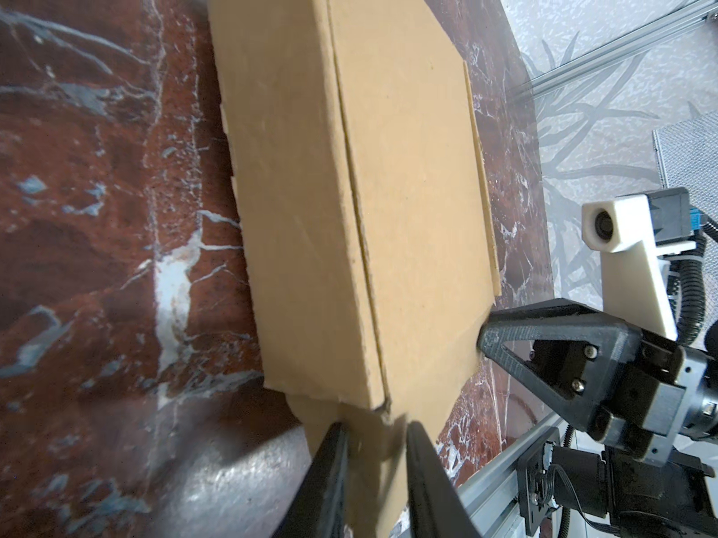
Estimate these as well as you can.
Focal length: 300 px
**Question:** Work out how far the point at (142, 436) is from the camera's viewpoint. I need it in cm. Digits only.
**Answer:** 9.6

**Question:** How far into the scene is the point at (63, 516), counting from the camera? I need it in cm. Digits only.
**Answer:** 8.2

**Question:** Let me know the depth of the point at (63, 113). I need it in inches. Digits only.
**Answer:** 3.6

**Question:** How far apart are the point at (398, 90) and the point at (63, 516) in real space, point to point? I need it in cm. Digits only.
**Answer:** 15.6

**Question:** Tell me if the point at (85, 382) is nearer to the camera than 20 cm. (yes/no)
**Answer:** yes

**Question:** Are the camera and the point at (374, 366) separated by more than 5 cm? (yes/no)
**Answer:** yes

